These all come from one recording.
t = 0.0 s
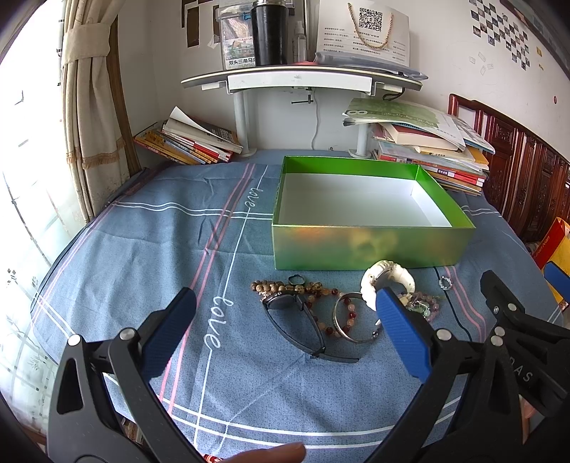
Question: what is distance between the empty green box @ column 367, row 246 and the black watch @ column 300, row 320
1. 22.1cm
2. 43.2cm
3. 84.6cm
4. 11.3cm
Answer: 4

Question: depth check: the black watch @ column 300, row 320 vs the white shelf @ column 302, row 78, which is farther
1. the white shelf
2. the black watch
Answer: 1

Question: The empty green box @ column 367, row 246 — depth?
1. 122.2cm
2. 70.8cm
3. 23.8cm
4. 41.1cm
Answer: 3

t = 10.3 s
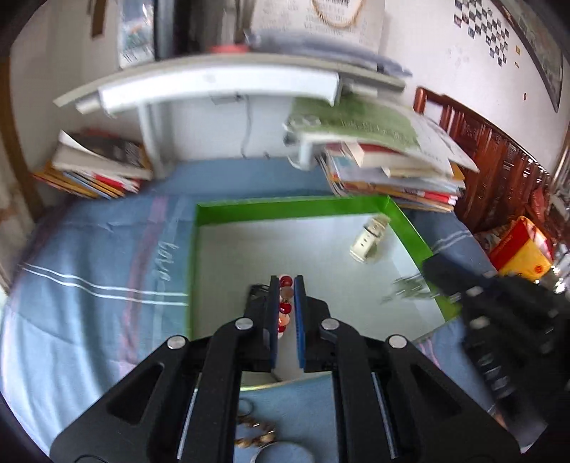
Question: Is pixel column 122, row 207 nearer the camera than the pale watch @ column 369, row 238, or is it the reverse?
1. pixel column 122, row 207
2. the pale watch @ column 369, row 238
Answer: 2

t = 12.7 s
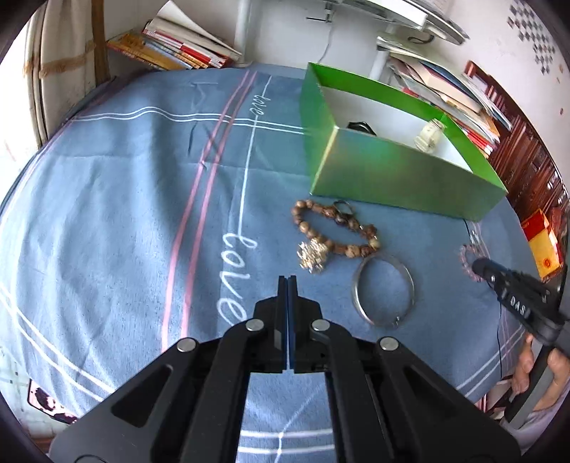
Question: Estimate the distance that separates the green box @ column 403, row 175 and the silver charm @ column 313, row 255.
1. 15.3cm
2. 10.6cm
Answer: 2

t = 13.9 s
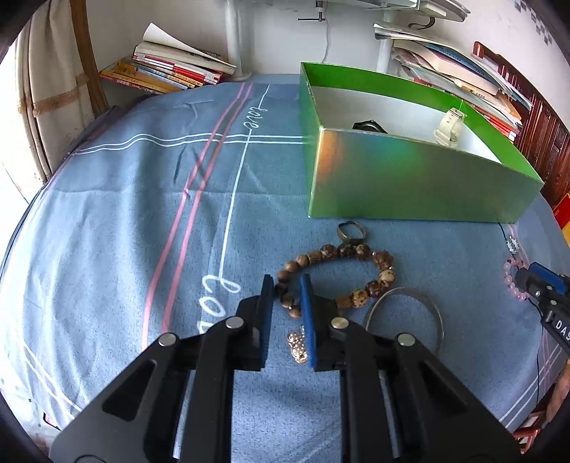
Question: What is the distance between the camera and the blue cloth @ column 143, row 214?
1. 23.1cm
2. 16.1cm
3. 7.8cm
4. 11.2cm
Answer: 2

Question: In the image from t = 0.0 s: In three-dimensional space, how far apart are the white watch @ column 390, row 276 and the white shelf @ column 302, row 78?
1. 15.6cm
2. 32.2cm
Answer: 2

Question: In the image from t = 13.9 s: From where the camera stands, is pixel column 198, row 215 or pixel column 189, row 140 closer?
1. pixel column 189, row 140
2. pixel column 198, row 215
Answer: 2

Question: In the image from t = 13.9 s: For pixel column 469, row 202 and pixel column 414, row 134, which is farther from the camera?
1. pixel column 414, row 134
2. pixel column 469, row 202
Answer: 1

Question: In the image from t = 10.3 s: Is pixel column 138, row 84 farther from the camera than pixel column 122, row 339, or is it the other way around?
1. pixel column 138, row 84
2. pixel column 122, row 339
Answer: 2

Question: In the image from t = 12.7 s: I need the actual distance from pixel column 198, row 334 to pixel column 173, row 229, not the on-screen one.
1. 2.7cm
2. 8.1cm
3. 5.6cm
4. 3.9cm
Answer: 2

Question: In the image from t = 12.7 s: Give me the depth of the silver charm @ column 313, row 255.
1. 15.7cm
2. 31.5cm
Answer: 1

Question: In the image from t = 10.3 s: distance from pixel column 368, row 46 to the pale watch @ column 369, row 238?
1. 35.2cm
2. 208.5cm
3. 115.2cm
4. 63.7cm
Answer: 1

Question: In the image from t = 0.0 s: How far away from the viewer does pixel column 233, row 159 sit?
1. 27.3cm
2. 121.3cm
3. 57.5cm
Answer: 3

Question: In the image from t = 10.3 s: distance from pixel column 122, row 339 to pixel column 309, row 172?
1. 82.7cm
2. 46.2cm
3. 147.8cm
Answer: 2

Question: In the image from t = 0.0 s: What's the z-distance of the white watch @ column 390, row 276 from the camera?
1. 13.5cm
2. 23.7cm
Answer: 2

